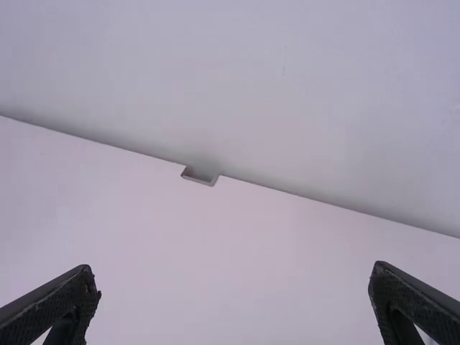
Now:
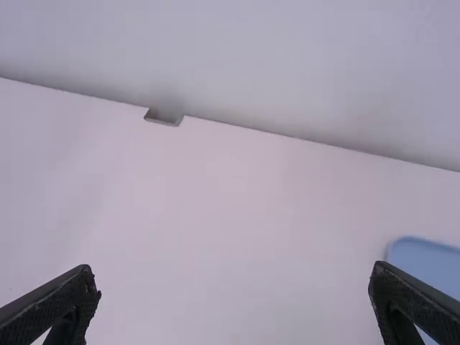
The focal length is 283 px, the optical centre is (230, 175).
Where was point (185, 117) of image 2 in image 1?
[221, 177]
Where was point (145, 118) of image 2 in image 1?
[182, 175]
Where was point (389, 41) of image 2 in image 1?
[424, 121]
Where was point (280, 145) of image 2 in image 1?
[313, 210]
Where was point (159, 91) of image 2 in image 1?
[196, 150]
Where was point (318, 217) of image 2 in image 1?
[354, 289]
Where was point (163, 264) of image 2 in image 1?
[195, 330]
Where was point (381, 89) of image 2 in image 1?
[415, 163]
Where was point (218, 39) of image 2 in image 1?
[259, 109]
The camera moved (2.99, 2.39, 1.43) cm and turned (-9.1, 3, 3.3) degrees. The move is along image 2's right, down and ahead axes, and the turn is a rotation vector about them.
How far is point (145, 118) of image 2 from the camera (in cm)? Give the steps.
Same point in image 1: (182, 175)
Lens distortion: small
With the camera's turn undone = (182, 175) rotated by (9.1, -3, -3.3) degrees = (165, 133)
Parallax in x = 165 - 145 = 20 px
Pixels from centre = 165 - 230 = -65 px
Depth = (focal length * move right - pixels from centre * move ahead) / parallax = (283 * 2.99 - (-65) * 1.43) / 20 = (846.17 - (-92.95)) / 20 = 939.12 / 20 = 47.0 cm
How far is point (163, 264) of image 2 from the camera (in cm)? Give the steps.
Same point in image 1: (195, 330)
Lens distortion: small
With the camera's turn undone = (195, 330) rotated by (9.1, -3, -3.3) degrees = (190, 279)
Parallax in x = 190 - 163 = 27 px
Pixels from centre = 190 - 230 = -40 px
Depth = (focal length * move right - pixels from centre * move ahead) / parallax = (283 * 2.99 - (-40) * 1.43) / 27 = (846.17 - (-57.2)) / 27 = 903.37 / 27 = 33.5 cm
